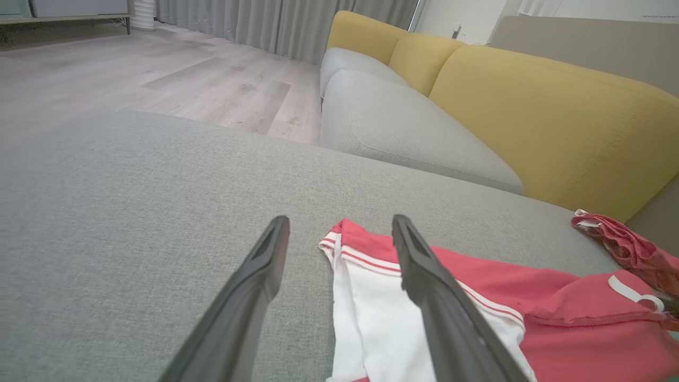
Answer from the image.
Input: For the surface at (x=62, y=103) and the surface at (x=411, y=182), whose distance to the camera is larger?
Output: the surface at (x=62, y=103)
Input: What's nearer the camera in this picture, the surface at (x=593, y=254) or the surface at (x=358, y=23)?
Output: the surface at (x=593, y=254)
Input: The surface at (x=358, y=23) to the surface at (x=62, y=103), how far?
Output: 2356 mm
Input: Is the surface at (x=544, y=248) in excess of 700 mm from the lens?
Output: nope
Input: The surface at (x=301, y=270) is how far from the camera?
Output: 221 mm
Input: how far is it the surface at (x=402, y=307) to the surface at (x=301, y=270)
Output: 87 mm
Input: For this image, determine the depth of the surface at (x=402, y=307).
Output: 200 mm
